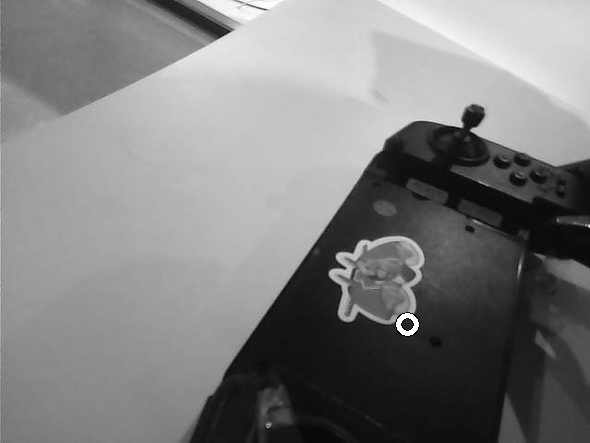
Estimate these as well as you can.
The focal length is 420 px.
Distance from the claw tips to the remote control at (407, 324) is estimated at seven centimetres.
